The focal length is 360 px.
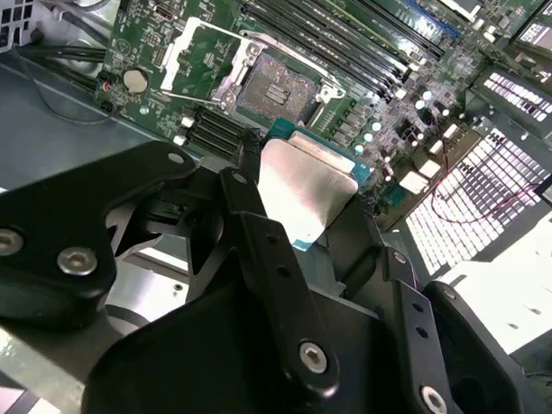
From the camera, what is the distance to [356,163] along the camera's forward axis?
0.475ft

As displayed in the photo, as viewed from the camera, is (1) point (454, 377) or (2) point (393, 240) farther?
(2) point (393, 240)

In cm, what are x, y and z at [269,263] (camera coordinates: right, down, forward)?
(-0.1, 1.2, 7.7)

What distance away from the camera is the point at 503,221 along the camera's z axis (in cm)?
24.7

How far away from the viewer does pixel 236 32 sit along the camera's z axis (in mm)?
288

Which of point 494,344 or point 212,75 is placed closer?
point 494,344

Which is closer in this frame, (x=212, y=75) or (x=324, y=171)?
(x=324, y=171)

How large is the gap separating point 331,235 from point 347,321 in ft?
0.238

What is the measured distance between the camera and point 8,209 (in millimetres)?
62

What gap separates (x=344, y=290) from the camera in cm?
13.1

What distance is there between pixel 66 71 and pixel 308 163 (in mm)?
290

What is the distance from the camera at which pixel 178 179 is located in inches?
3.86

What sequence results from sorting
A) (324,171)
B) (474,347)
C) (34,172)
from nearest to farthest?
(474,347)
(324,171)
(34,172)

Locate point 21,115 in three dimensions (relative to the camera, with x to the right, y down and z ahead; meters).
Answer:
(-0.193, -0.069, 0.266)

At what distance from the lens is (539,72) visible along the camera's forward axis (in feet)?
0.796

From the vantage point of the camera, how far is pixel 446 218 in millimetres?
299

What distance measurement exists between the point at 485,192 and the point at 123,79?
31.4 cm

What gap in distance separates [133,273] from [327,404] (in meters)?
0.379

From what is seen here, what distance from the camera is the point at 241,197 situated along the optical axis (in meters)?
0.099

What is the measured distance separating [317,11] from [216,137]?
5.46 inches

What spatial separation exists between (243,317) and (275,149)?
0.081 metres

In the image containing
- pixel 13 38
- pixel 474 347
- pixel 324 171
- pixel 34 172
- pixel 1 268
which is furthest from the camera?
pixel 13 38

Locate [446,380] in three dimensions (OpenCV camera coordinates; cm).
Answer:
(3.5, 3.6, 7.3)
